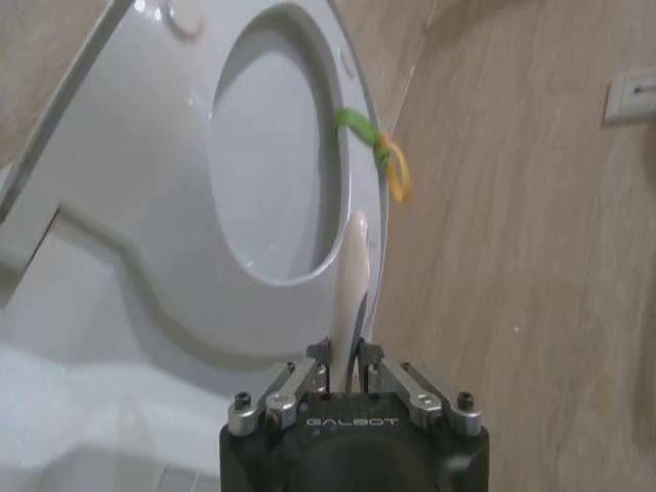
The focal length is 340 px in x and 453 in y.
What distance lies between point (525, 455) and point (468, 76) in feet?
2.502

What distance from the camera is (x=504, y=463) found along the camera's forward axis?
1.852ft

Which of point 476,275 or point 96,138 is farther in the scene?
point 476,275

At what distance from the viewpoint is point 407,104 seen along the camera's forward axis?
3.626 feet

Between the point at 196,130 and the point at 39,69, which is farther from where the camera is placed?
the point at 39,69

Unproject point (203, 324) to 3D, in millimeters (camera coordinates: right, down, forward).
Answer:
(-131, 61, 343)

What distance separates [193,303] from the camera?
33.1cm

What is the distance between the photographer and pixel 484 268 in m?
0.720

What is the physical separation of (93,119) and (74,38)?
39.2 cm

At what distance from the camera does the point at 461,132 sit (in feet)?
2.977

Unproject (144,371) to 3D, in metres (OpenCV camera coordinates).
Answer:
(-0.185, 0.094, 0.330)

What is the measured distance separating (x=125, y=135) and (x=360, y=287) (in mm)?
222

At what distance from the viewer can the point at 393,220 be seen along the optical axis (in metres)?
0.953

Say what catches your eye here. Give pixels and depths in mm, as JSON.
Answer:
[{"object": "lid", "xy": [124, 173], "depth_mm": 283}, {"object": "cream handle", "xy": [349, 267], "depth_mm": 212}]

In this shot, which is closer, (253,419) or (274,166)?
(253,419)

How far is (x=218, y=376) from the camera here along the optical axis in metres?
0.381

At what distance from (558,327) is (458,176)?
370 mm

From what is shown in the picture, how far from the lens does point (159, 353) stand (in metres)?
0.337
